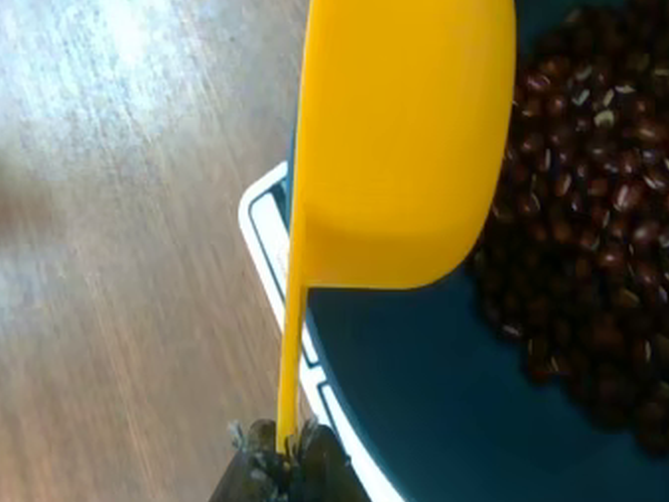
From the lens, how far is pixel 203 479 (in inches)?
10.97

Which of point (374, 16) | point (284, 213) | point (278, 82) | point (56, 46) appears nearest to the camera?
point (374, 16)

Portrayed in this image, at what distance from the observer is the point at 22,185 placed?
34.3cm

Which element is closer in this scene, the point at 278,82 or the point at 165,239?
the point at 278,82

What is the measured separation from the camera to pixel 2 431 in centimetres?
34.5

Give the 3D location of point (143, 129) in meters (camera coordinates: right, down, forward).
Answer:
(-0.091, -0.058, 0.301)

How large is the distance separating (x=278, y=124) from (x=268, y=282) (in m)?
0.07

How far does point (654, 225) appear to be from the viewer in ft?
0.53

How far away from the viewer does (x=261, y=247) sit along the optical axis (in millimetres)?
249

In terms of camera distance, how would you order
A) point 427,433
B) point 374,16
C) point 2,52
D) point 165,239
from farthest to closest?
point 2,52 > point 165,239 > point 427,433 > point 374,16

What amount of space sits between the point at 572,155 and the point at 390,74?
0.302ft

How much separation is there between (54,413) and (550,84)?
282 millimetres

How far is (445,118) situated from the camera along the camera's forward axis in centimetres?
9.7

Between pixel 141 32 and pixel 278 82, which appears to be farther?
pixel 141 32

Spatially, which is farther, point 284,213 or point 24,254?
point 24,254

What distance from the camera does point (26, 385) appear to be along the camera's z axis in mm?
336

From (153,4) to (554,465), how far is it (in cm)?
26.2

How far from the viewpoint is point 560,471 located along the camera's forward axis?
0.15 m

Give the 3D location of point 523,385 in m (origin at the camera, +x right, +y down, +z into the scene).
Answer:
(0.049, 0.035, 0.173)

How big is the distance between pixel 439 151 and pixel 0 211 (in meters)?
0.33

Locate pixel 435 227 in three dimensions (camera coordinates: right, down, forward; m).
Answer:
(0.016, -0.004, 0.101)

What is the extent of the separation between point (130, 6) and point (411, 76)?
0.848 feet

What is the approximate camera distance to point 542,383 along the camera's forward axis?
173 mm
